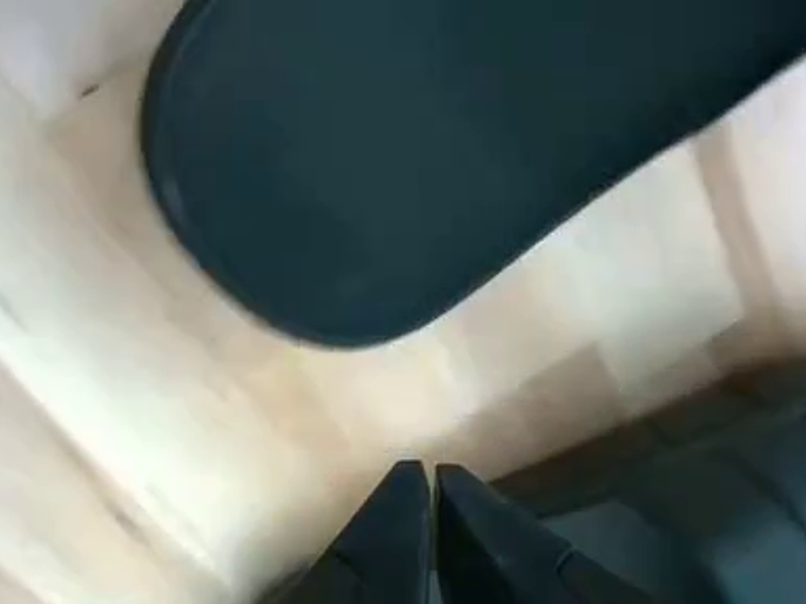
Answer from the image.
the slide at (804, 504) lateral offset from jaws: 93 mm right
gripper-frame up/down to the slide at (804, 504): 32 mm down
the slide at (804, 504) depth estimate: 166 mm
